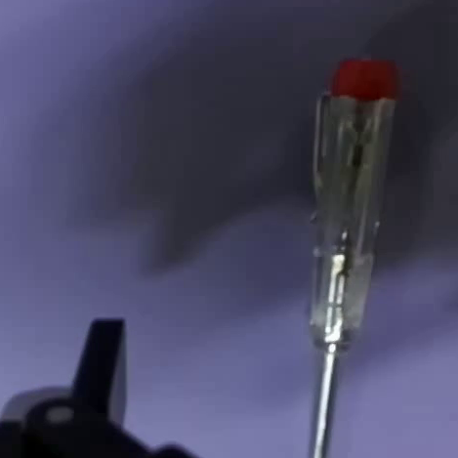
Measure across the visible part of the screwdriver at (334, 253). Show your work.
True span ≈ 10.1 cm
Opposite edges: (311, 424), (362, 59)
Span in the image = √((362 - 311)² + (424 - 59)²) = 369 px
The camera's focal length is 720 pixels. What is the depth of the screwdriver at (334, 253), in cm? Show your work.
Depth = focal length × true span / span in the image = 720 × 10.1 / 369 = 19.7 cm
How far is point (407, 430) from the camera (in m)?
0.21
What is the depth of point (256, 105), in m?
0.18
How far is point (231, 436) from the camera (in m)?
0.21
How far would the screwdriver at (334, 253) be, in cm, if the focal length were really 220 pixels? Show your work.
Depth = focal length × true span / span in the image = 220 × 10.1 / 369 = 6.0 cm
